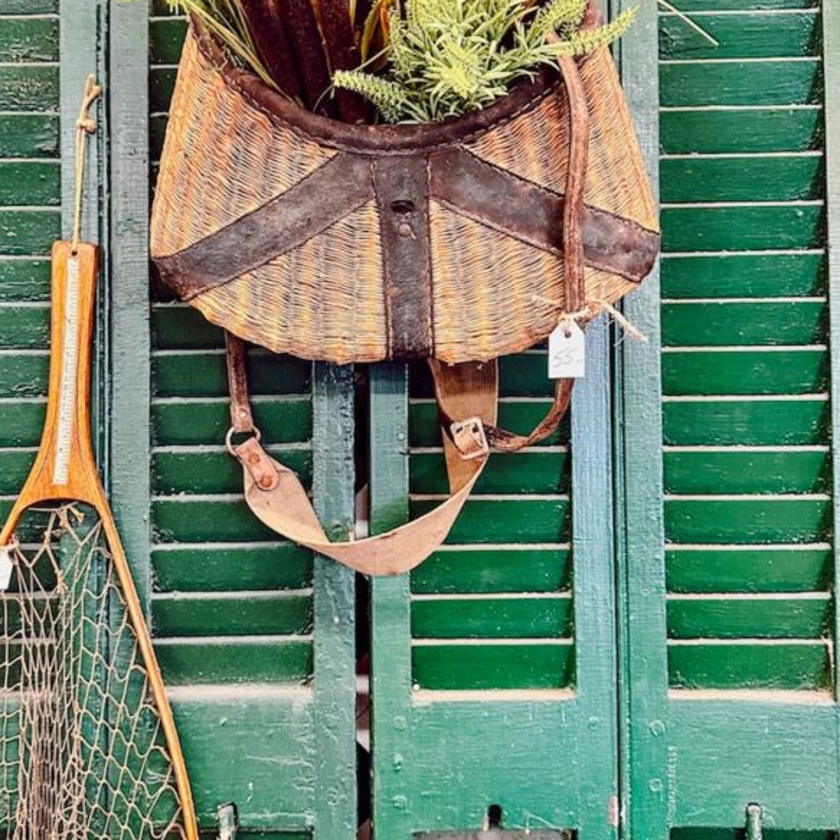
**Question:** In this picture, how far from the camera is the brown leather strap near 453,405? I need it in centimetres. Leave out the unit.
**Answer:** 88.8

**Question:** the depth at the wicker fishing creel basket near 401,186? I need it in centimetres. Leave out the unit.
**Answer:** 82.7

